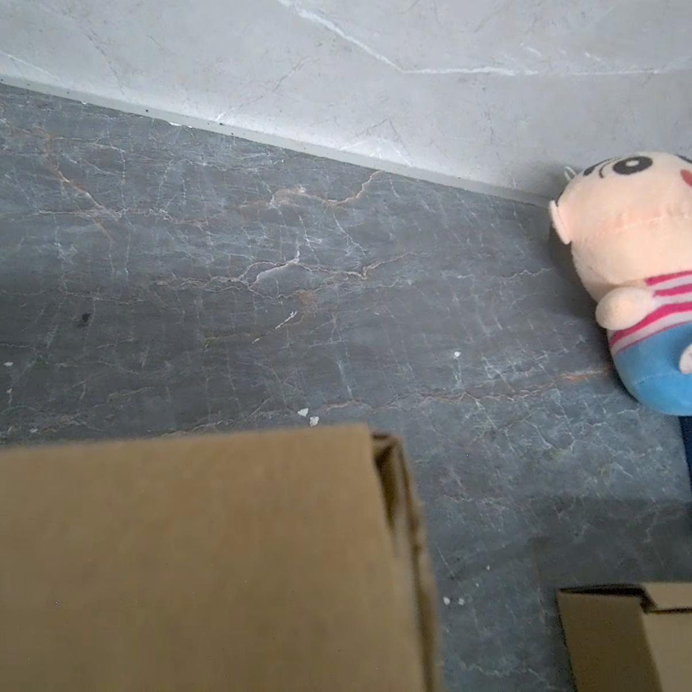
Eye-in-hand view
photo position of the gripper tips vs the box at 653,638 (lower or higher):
higher
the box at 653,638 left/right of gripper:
right
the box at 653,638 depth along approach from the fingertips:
0.025 metres
